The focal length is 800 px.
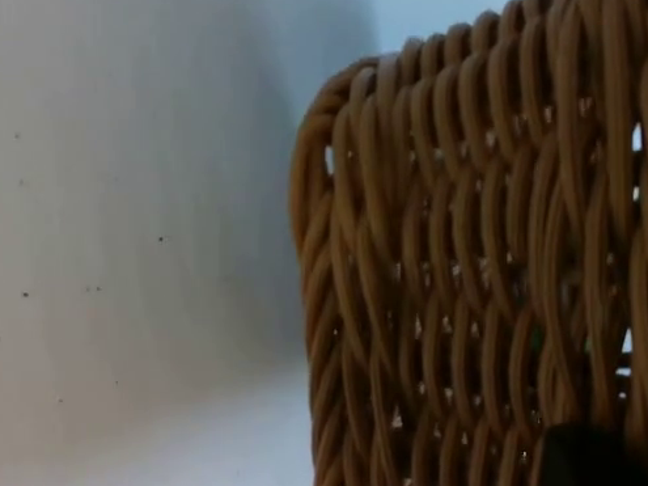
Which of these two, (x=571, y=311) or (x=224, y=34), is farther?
(x=224, y=34)

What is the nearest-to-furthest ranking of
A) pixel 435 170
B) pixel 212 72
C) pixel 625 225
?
pixel 625 225 → pixel 435 170 → pixel 212 72

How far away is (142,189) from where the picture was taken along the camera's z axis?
11.05 inches

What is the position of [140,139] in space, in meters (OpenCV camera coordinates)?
(-0.063, -0.036, 0.281)

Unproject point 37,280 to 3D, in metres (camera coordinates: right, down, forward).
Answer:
(-0.087, 0.012, 0.248)

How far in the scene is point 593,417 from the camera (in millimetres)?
122

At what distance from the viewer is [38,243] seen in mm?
249

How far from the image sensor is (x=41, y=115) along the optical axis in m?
0.251

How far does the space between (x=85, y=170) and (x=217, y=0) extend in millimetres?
92

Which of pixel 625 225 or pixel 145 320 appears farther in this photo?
pixel 145 320

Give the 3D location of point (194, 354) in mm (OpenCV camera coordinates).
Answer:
(-47, 41, 294)

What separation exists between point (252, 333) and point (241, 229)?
0.135ft

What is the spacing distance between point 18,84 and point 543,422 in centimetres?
18.7

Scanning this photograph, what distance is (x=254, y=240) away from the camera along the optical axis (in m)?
0.318

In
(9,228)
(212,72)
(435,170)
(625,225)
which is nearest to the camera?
(625,225)

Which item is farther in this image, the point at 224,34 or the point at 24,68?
the point at 224,34

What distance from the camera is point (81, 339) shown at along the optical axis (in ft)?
0.848

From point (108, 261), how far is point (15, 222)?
35 mm

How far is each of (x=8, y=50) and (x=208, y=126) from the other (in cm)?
7.9

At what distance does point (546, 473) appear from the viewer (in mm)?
115

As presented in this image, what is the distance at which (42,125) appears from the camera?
0.251m

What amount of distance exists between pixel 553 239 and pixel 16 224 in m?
0.174

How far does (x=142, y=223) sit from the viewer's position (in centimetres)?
28.0
